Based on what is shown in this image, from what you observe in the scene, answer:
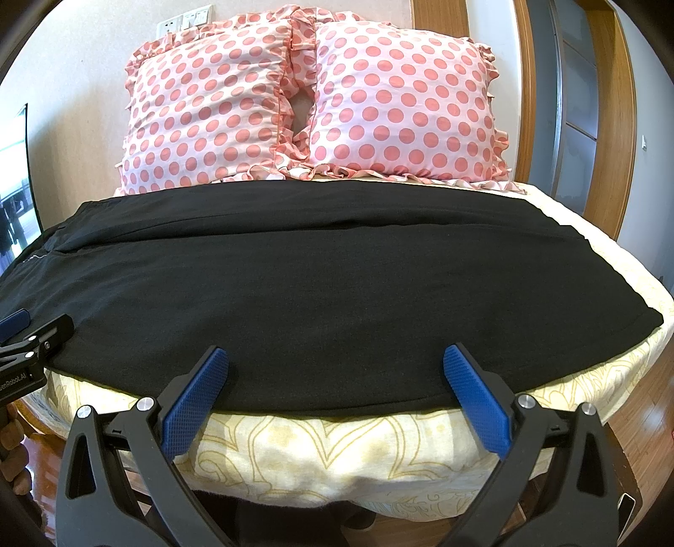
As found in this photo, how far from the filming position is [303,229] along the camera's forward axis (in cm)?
23.7

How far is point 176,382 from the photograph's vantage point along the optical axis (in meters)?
0.078

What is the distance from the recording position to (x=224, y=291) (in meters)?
0.157

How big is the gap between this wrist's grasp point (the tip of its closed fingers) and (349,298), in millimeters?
32

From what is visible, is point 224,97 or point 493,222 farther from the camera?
point 224,97

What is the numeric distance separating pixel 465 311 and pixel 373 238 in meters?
0.101

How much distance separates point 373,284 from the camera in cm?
16.2

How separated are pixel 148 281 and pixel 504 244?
12.19 inches

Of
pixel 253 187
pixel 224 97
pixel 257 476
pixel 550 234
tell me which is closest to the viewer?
pixel 257 476

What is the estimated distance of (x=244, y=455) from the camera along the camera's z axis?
0.256 ft

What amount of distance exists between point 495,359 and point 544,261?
0.146m

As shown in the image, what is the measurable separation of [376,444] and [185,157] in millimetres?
564

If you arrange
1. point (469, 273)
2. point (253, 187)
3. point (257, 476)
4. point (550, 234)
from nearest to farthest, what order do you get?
point (257, 476), point (469, 273), point (550, 234), point (253, 187)

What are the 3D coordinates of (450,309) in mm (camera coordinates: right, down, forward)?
(67, 21, 141)

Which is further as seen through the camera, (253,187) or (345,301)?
(253,187)

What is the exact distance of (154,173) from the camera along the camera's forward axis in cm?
43.6

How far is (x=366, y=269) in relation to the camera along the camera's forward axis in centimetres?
17.6

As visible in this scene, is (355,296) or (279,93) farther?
(279,93)

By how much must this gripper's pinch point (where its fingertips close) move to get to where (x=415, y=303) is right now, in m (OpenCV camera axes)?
(0.045, -0.020, 0.018)

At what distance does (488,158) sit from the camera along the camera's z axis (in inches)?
16.77

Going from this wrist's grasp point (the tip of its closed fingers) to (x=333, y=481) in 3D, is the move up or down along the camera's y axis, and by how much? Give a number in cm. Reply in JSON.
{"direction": "down", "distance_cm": 4.1}

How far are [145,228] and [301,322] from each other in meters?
0.246

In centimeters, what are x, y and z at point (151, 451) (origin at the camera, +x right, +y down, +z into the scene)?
(-4.9, 4.6, 4.3)

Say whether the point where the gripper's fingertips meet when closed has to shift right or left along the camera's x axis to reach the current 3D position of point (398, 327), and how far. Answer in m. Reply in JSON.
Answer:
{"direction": "right", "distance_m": 0.031}

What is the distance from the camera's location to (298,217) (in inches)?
9.69

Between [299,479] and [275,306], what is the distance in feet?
0.312

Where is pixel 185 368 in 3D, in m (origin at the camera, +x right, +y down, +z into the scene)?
(-0.074, 0.046, 0.107)
